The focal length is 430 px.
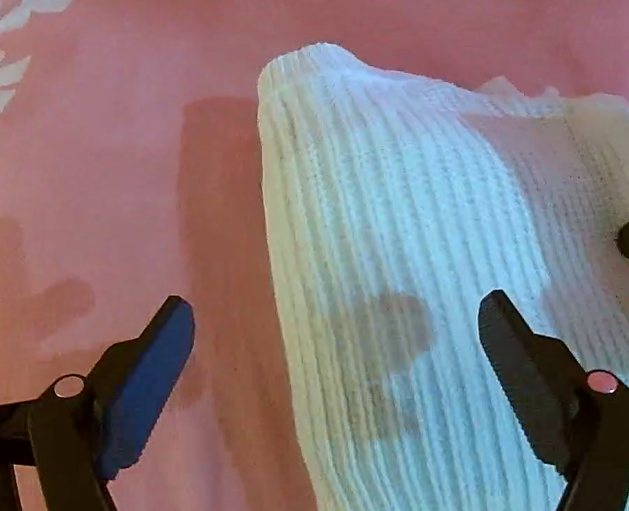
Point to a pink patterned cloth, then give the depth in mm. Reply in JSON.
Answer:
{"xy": [92, 173], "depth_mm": 236}

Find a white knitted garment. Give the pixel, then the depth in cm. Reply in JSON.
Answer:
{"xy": [404, 256], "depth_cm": 15.0}

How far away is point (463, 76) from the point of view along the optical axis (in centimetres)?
27.9

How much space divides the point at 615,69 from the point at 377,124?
318 mm

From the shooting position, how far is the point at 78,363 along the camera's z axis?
0.606 ft

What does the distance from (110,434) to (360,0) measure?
0.364 m

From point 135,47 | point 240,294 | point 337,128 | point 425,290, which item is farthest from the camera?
point 135,47

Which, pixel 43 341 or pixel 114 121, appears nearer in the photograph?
pixel 43 341

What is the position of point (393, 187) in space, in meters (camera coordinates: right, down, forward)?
(0.030, -0.026, 0.159)

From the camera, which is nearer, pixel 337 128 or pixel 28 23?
pixel 337 128

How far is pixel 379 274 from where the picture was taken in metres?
0.147

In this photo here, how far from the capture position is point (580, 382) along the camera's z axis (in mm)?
72

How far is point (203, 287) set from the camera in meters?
0.208

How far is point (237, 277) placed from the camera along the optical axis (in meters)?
0.211

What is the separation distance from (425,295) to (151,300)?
13.4 centimetres

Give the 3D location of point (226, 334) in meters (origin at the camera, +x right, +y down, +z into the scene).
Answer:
(-0.042, 0.038, 0.198)

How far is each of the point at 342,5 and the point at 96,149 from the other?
23.1 cm

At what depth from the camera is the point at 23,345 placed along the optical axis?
0.184 m

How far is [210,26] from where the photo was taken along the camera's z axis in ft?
0.974
